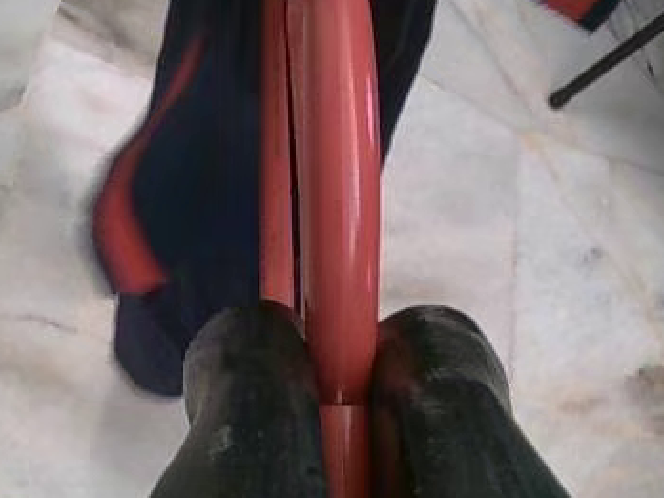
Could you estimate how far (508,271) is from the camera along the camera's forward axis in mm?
1003

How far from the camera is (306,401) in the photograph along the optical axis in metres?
0.072

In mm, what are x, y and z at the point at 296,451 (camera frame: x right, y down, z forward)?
(-3, 17, 64)

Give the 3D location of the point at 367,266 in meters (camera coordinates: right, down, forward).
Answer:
(0.004, 0.002, 0.087)

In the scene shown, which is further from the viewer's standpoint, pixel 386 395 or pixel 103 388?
pixel 103 388

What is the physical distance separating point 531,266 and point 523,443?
38.64 inches

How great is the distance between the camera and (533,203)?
1.072 meters

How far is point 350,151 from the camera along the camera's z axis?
8.9cm

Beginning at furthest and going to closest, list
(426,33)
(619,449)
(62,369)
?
(619,449), (62,369), (426,33)

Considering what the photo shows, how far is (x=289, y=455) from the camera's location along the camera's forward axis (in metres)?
0.063

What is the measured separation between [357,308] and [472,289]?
35.61 inches

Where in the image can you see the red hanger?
[334,96]

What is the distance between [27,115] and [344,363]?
0.887 m

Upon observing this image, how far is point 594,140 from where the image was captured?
3.823 ft

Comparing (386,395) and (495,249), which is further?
(495,249)

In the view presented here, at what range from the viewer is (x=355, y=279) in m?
0.086

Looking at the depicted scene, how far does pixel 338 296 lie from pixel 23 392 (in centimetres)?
72.6

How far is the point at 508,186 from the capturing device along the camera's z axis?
107.2 centimetres
